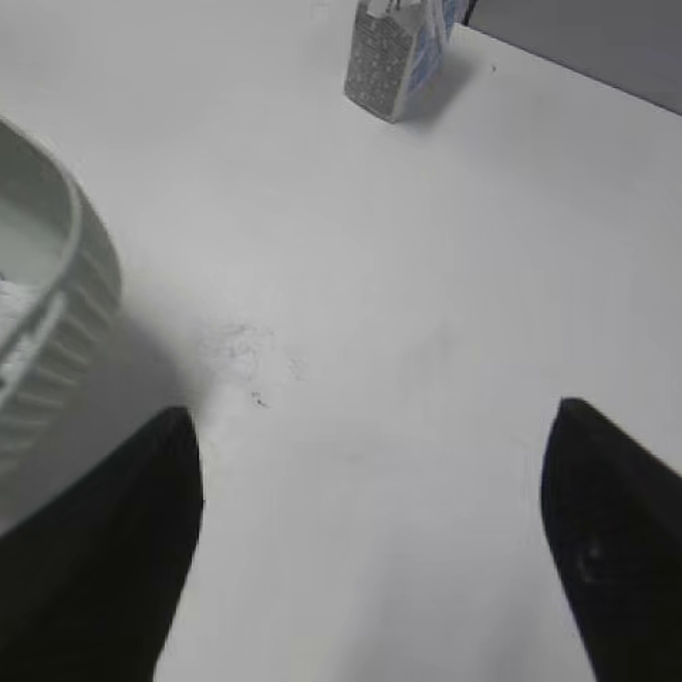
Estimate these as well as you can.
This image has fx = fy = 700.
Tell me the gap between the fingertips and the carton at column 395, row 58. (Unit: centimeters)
32.1
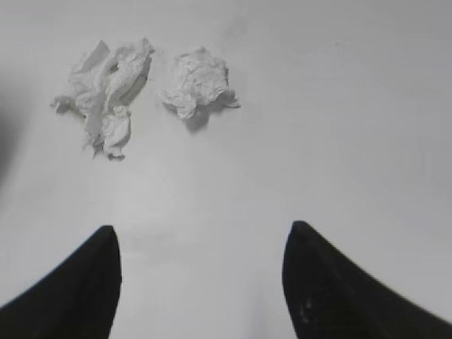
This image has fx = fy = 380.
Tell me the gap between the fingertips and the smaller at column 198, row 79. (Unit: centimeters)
23.5
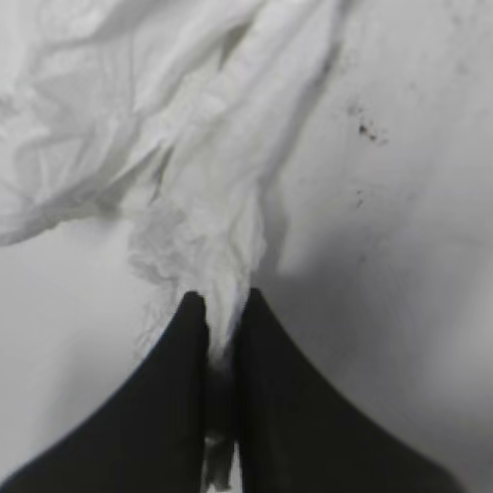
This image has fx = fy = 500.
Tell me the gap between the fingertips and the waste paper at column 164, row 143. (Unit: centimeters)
4.7
